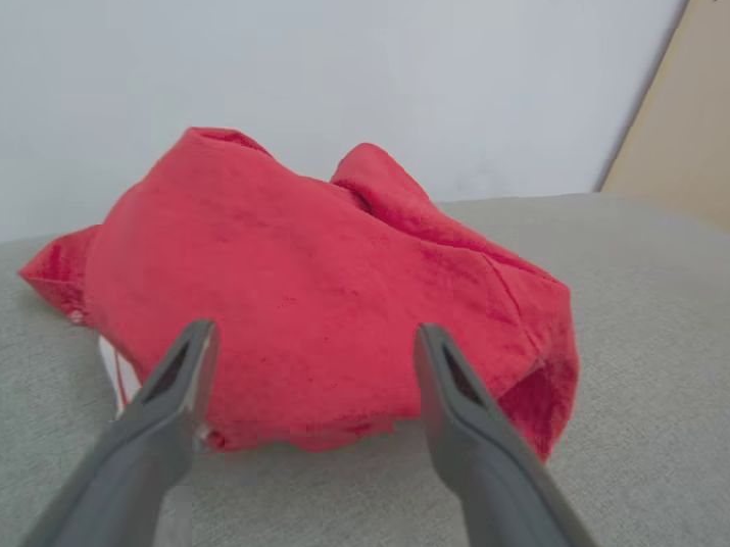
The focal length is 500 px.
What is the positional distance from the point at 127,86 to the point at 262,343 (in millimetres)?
527

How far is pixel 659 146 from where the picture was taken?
107.9 centimetres

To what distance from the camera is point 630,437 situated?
28.7cm

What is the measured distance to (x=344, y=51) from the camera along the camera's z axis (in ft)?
2.341

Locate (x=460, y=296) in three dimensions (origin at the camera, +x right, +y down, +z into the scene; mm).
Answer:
(37, 9, 201)

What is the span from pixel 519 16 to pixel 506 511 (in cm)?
94.7

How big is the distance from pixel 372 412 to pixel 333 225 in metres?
0.074

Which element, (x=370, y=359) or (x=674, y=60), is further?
(x=674, y=60)

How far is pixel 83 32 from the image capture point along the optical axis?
0.515 meters

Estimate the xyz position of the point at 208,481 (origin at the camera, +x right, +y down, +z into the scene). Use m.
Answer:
(-0.067, 0.089, 0.201)

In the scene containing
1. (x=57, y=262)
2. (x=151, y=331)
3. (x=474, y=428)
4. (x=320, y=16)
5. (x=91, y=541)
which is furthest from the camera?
(x=320, y=16)

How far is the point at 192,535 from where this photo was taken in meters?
0.182

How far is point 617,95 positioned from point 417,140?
57.7 centimetres

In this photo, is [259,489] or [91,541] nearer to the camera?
[91,541]

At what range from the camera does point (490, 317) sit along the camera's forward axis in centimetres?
19.7

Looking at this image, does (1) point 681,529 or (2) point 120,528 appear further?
(1) point 681,529

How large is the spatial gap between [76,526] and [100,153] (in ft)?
2.049

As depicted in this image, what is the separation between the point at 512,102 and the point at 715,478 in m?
0.819

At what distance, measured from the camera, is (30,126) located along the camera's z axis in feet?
1.722

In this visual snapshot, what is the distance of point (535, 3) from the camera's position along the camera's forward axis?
86.9 centimetres

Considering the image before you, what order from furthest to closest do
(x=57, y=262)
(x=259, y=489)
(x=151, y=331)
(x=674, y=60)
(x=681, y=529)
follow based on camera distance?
(x=674, y=60) > (x=57, y=262) > (x=681, y=529) > (x=259, y=489) > (x=151, y=331)

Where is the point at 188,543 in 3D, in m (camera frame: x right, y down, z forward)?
(-0.068, 0.104, 0.179)

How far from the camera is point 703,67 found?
0.996 m
